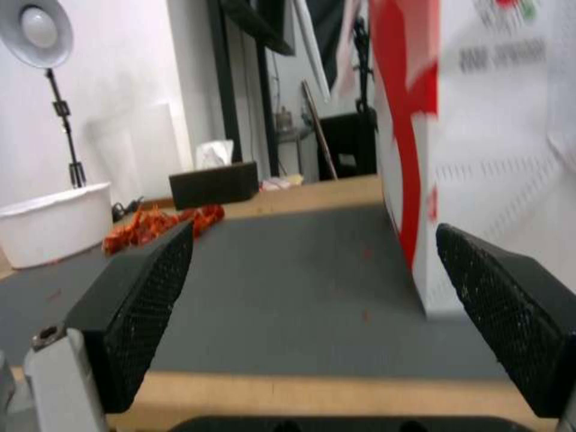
the spot at pixel (245, 149) distance from lens: 1.24 meters
the takeout bag at pixel (492, 150) observed depth: 0.22 meters
farthest of the spot at pixel (236, 309) and the spot at pixel (419, 325): the spot at pixel (236, 309)
dist the takeout bag at pixel (492, 150) to the spot at pixel (433, 290): 0.10 meters
range to the spot at pixel (259, 321): 0.30 meters
camera-to-spot at pixel (433, 290) distance: 0.25 meters
straight-line distance the spot at pixel (245, 149) to the spot at pixel (339, 109): 1.73 meters
